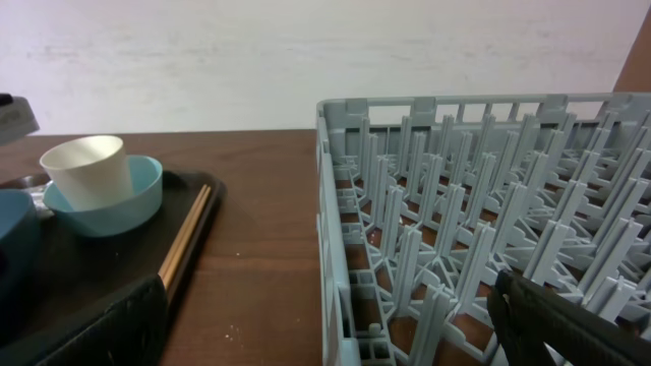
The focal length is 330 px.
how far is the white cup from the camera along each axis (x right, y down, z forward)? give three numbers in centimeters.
(-23.9, -0.2, 32.3)

